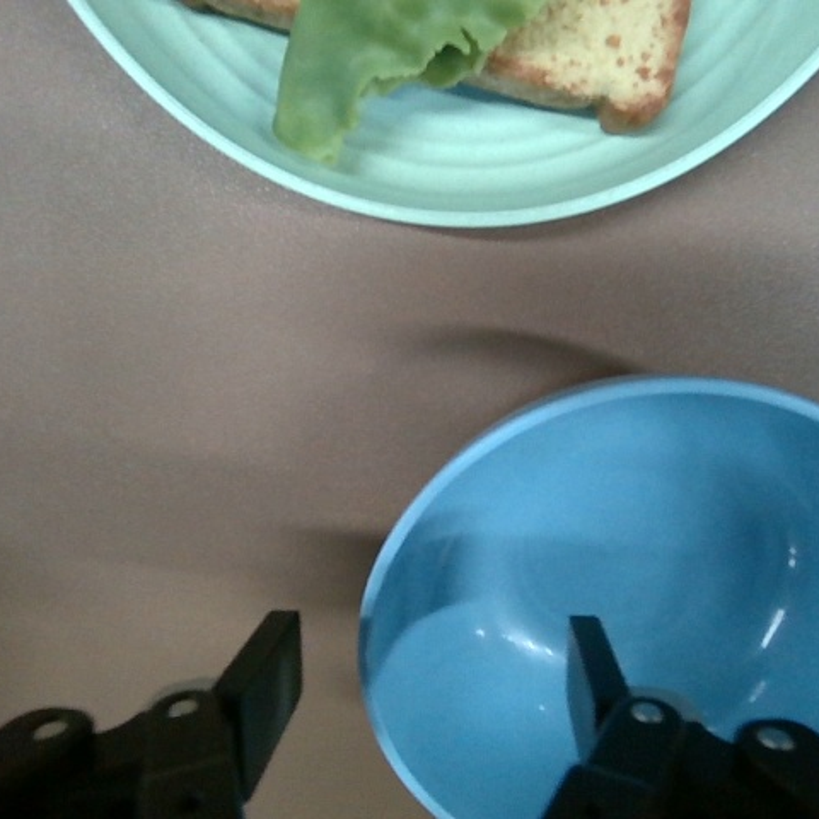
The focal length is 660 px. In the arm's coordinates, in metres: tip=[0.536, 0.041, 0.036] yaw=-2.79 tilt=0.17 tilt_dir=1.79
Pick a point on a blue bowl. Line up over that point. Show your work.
Blue bowl: at (763, 562)
Spot straight below the gripper: (437, 630)
Error right in the picture ≈ 0.092 m
Error up in the picture ≈ 0.013 m
Picture right, in the arm's axes = (cos(yaw), sin(yaw)) = (cos(-2.79), sin(-2.79)) = (-0.939, -0.344)
Picture up, in the arm's axes = (-sin(yaw), cos(yaw)) = (0.344, -0.939)
Move = error right × picture right + error up × picture up = 0.092 × (-0.939, -0.344) + 0.013 × (0.344, -0.939) = (-0.082, -0.044) m
Target = tip + move = (0.536, 0.041) + (-0.082, -0.044) = (0.454, -0.003) m
Distance to move = √((-0.082)² + (-0.044)²) = 0.093 m
Lined up to begin with (within 0.02 m)? 0.093 ≥ 0.02, so no
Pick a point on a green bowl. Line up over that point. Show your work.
Green bowl: at (459, 157)
Spot straight below the gripper: (437, 630)
Error right in the picture ≈ 0.009 m
Error up in the picture ≈ 0.122 m
Picture right, in the arm's axes = (cos(yaw), sin(yaw)) = (cos(-2.79), sin(-2.79)) = (-0.939, -0.344)
Picture up, in the arm's axes = (-sin(yaw), cos(yaw)) = (0.344, -0.939)
Move = error right × picture right + error up × picture up = 0.009 × (-0.939, -0.344) + 0.122 × (0.344, -0.939) = (0.034, -0.118) m
Target = tip + move = (0.536, 0.041) + (0.034, -0.118) = (0.570, -0.077) m
Distance to move = √(0.034² + (-0.118)²) = 0.123 m
Lined up to begin with (within 0.02 m)? 0.123 ≥ 0.02, so no
